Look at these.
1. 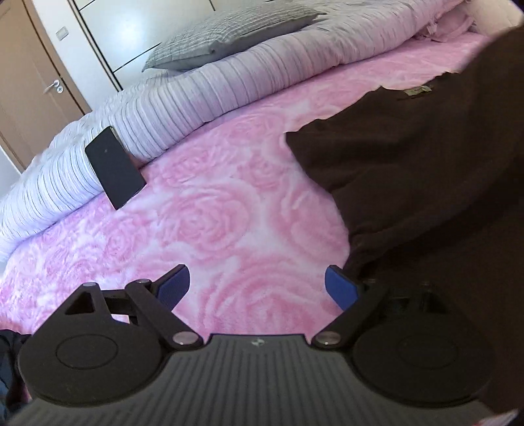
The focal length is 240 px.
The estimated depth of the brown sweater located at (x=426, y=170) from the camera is 0.19 m.
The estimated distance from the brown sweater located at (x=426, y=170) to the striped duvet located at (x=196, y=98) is 0.37 m.
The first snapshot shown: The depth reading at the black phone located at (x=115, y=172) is 0.37 m.
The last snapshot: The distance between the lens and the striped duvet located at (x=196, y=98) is 0.39 m.
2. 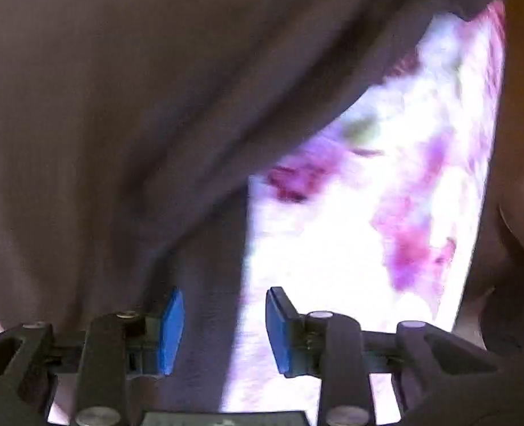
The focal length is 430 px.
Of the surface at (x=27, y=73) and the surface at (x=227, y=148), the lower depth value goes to the surface at (x=227, y=148).
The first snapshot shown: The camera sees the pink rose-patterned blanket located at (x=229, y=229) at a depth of 0.23 m.
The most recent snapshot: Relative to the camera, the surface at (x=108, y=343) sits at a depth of 0.09 m.
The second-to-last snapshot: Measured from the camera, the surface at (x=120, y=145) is 0.37 m away.
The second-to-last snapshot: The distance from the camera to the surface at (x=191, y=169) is 0.33 m.
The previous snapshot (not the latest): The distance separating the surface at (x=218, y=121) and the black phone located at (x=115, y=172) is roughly 0.21 m.
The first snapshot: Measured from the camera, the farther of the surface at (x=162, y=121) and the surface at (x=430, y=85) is the surface at (x=162, y=121).
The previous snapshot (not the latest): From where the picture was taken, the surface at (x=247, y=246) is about 0.21 m away.
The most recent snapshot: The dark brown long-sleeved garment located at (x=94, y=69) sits 0.28 m from the camera.
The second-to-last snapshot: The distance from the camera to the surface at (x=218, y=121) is 0.41 m.
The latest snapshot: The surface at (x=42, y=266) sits 0.24 m from the camera.
